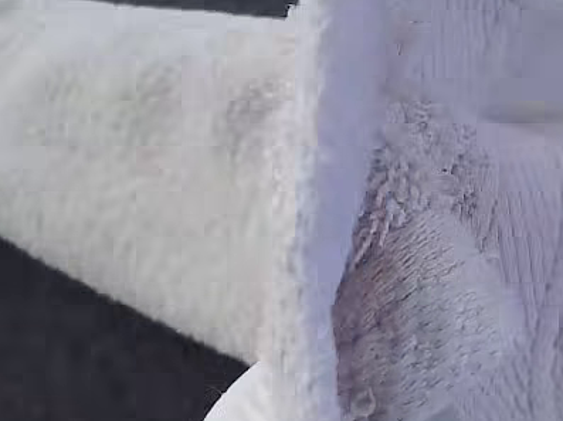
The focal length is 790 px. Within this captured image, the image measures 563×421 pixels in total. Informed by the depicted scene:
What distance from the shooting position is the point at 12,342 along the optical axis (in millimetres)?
274

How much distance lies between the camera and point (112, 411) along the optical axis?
0.248 metres

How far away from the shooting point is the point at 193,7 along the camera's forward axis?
281mm

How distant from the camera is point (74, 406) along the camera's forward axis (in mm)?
255

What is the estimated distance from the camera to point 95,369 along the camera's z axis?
25.6 centimetres

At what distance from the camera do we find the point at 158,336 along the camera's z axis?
9.89 inches

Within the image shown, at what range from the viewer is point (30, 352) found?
26.9 centimetres
